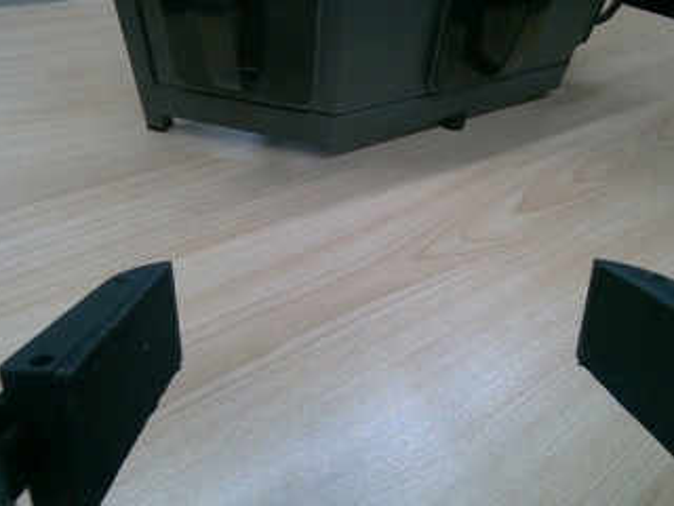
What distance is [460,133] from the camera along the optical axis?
33.8 centimetres

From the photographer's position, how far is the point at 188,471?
14.7cm

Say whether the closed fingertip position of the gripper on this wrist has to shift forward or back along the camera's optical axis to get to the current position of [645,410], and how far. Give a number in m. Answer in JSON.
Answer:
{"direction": "back", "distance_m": 0.030}

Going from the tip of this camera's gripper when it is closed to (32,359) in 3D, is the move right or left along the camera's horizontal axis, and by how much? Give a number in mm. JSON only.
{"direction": "left", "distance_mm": 48}

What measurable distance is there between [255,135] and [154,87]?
6.9 cm

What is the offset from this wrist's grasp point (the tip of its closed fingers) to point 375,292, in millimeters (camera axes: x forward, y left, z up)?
(101, -11, -11)

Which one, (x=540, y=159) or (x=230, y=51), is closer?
(x=230, y=51)

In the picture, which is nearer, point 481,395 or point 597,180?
point 481,395

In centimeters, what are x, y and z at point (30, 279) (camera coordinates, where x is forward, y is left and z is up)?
(20.3, 13.8, -1.2)

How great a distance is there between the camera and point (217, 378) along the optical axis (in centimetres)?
17.4

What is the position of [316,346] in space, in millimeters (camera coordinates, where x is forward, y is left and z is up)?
(189, 8, -39)

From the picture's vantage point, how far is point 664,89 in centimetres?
44.2

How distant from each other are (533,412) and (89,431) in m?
0.16

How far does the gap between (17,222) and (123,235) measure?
0.182ft

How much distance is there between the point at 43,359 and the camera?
6.1 cm

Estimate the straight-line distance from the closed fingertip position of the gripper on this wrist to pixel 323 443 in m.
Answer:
0.07

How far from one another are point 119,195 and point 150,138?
6.6 cm

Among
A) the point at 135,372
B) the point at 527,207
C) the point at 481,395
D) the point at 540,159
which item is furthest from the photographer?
the point at 540,159

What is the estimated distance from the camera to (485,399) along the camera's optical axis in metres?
0.18

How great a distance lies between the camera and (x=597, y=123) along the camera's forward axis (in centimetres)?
37.4

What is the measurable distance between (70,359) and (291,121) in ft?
0.79

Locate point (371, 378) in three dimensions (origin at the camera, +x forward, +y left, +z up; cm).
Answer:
(17.9, -1.3, -4.9)

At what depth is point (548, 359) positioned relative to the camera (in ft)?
0.63

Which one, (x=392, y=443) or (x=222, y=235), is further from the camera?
(x=222, y=235)

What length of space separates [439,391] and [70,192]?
0.722ft

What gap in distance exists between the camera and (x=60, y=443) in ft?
0.20

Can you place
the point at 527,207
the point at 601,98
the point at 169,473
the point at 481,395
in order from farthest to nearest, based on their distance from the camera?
the point at 601,98 → the point at 527,207 → the point at 481,395 → the point at 169,473
